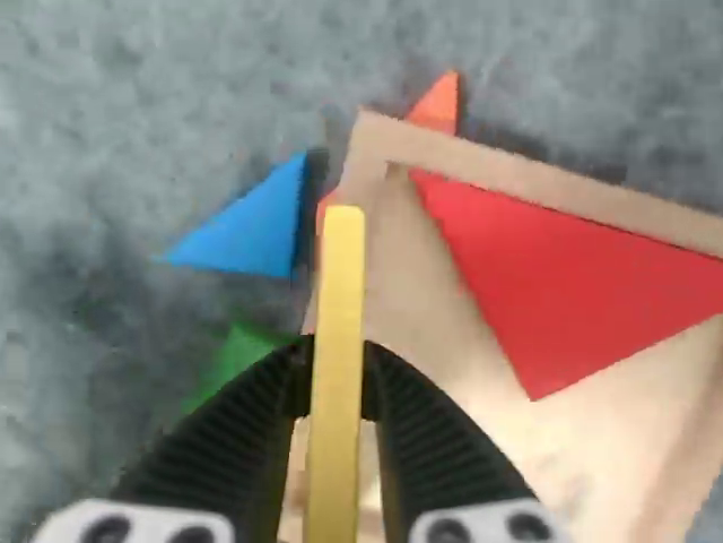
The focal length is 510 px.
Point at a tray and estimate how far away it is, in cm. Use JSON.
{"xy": [530, 180], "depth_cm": 13.5}
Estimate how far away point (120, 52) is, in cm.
16.3
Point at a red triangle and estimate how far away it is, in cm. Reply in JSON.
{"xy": [564, 282], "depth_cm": 13.9}
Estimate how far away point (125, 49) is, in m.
0.16
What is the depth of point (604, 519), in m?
0.16
